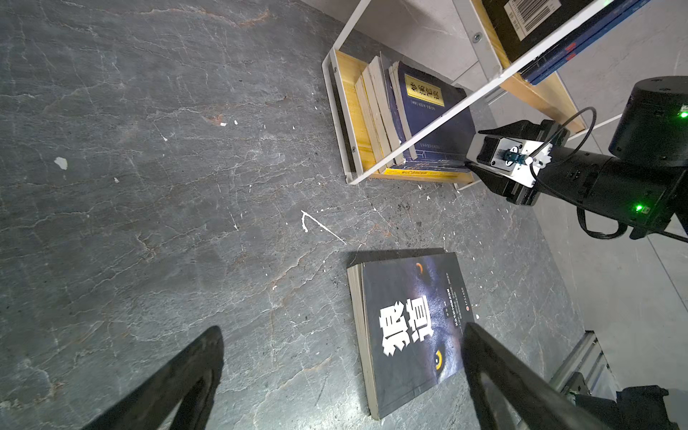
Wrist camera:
what's the side-to-side gap from the fingers to the yellow title label @ (424, 91)
11.5 cm to the right.
Estimate the gripper-frame move that brings the fingertips to the white frame bar @ (512, 67).
12.7 cm to the right, 9.3 cm up and 14.2 cm forward.
Is the darker book @ (409, 296) less than 30 cm from where the fingers end? Reply YES or NO.
YES.
Looking at the wrist feed, should the fingers be moved up or down to point at the yellow title label @ (424, 91)?
Up.
Guess how far the yellow title label @ (424, 91) is from the lens.
34.2 cm.
